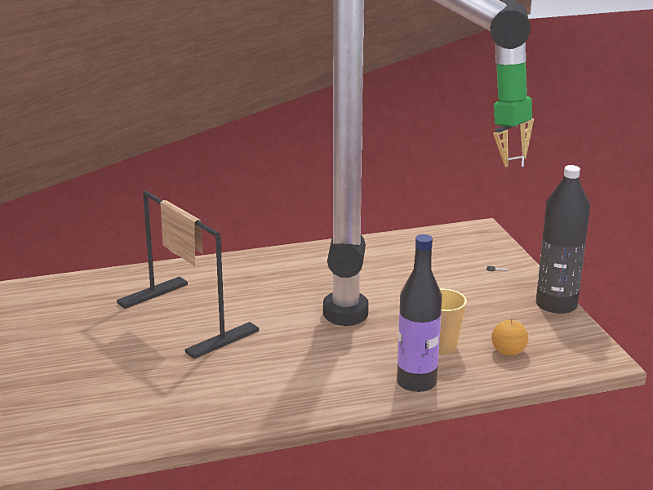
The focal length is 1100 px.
| the bottle near <419, 322> camera range | 1.97 meters |
| d(the bottle near <419, 322>, the spot at pixel <132, 328>) | 0.62 meters |
| the spot at pixel <132, 328> observed depth | 2.24 meters |
| the spot at pixel <485, 41> distance from viewpoint | 6.57 meters |
